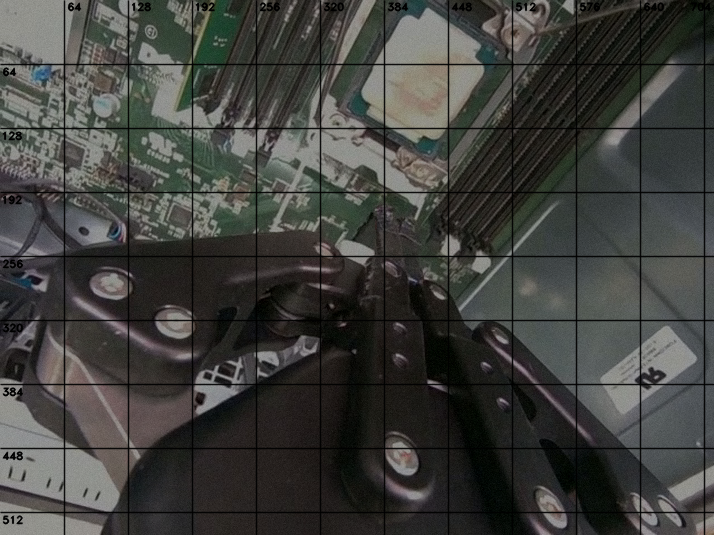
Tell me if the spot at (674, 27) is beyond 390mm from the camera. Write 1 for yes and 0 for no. 0
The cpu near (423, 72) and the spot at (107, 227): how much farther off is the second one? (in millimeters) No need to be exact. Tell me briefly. It's 64mm deeper.
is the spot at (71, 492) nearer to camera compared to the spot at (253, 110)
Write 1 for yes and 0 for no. 0
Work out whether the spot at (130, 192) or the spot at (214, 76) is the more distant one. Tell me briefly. The more distant is the spot at (130, 192).
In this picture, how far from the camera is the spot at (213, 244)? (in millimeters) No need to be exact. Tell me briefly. Looks like 94mm.
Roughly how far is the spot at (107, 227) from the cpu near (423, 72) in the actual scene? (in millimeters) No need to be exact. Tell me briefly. Approximately 193mm.
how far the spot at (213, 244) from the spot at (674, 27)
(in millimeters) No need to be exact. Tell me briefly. Just about 212mm.
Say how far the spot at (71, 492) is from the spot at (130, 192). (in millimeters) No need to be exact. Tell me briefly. About 166mm apart.
